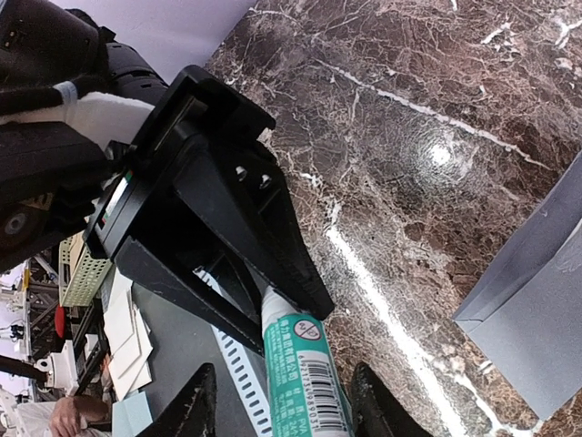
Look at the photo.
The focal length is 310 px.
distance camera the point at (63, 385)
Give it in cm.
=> 65.9 cm or so.
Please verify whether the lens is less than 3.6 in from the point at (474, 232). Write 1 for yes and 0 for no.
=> 0
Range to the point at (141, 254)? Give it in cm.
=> About 11.4 cm.
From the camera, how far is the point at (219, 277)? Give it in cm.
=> The depth is 15.5 cm.
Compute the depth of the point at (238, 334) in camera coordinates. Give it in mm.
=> About 117 mm.
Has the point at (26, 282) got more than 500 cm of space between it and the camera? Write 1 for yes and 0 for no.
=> 0
